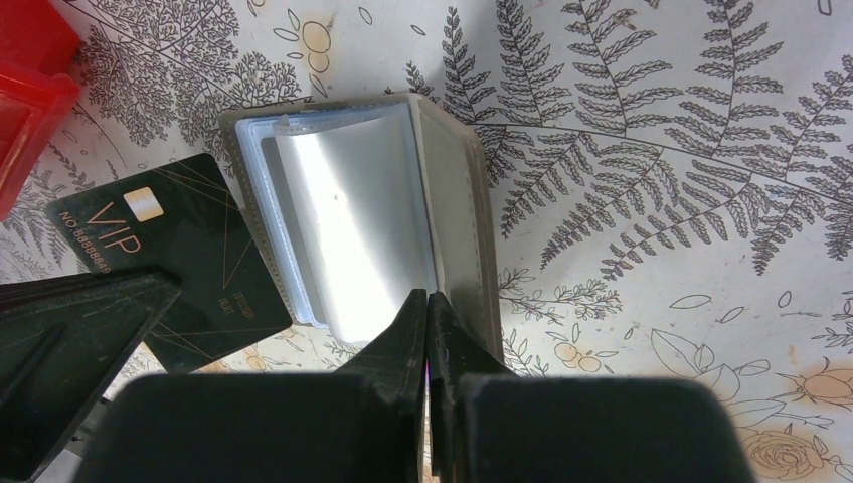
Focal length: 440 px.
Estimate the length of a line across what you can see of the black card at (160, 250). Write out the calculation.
Physical size: about 8.1 cm
Opposite edges: (126, 178), (213, 361)
Apparent size = sqrt((213 - 126)^2 + (361 - 178)^2) = 203 px
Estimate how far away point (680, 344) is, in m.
0.16
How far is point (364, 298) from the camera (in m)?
0.16
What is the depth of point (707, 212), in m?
0.13
